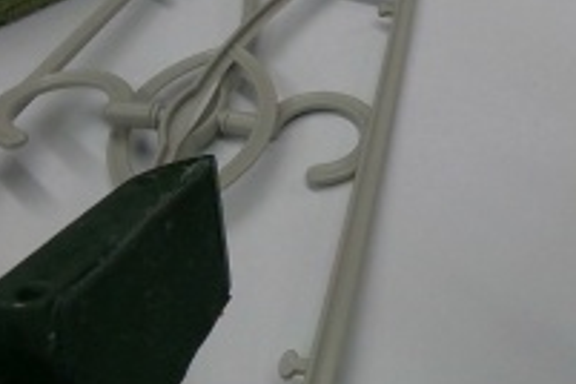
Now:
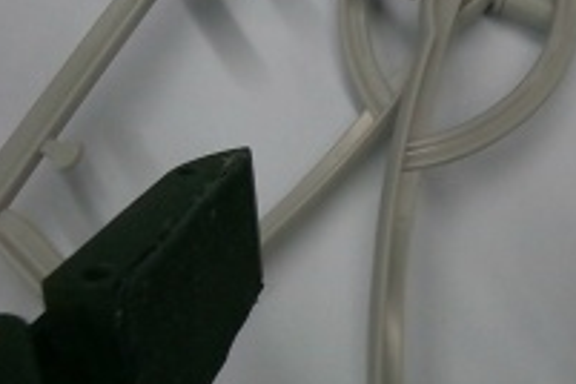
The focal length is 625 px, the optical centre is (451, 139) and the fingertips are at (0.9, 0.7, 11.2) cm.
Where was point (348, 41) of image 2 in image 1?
[113, 167]
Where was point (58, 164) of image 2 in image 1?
out of view
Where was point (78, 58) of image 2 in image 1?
out of view
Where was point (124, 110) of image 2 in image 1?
out of view
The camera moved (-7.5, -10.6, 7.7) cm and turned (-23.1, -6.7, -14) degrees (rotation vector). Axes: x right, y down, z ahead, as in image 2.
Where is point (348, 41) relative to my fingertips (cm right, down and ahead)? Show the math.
Match in image 1: (113, 167)
Lens distortion: small
Without the rotation = (113, 167) rotated by (23.1, 6.7, 14) degrees = (212, -167)
Disparity in y = -167 - 41 = -208 px
Pixels from centre = -167 - 139 = -306 px
Depth = (focal length · move down - pixels from centre · move ahead) / disparity = (625 · (-10.6) - (-306) · 7.7) / (-208) = (-6625 - (-2356.2)) / (-208) = -4268.8 / (-208) = 20.5 cm
Right of the camera = (x - centre x) · depth / focal length = (348 - 451) · 20.5 / 625 = -3.4 cm
Down from the camera = (y - centre y) · depth / focal length = (41 - 139) · 20.5 / 625 = -3.2 cm
Offset = (right, down, depth) - fingertips = (-3.4, -3.2, 20.5) - (0.9, 0.7, 11.2) = (-4.3, -3.9, 9.3) cm
Is that point where the fingertips would close? no
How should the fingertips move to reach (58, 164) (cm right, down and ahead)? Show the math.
Match in image 1: out of view, so can't triangulate
Depth ≈ 17.8 cm
Right of the camera = (x - centre x) · depth / focal length = (58 - 451) · 17.8 / 625 = -11.2 cm
Down from the camera = (y - centre y) · depth / focal length = (164 - 139) · 17.8 / 625 = 0.7 cm
Offset = (right, down, depth) - fingertips = (-11.2, 0.7, 17.8) - (0.9, 0.7, 11.2) = (-12.1, 0.0, 6.6) cm
Is that point where the fingertips would close? no
